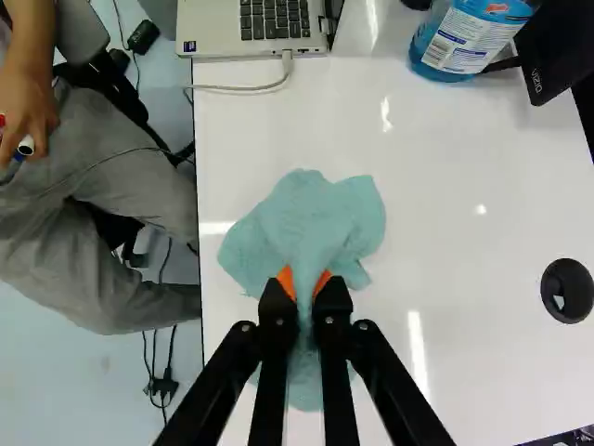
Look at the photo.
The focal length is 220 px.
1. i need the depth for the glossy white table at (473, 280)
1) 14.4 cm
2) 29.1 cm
2)
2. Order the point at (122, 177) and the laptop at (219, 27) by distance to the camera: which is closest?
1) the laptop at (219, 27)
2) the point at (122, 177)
1)
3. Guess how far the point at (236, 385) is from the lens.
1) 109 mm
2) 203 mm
1)
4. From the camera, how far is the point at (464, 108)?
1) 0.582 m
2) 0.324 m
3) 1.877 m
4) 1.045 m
2)
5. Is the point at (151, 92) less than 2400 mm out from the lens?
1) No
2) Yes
2)
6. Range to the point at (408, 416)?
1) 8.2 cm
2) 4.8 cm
1)
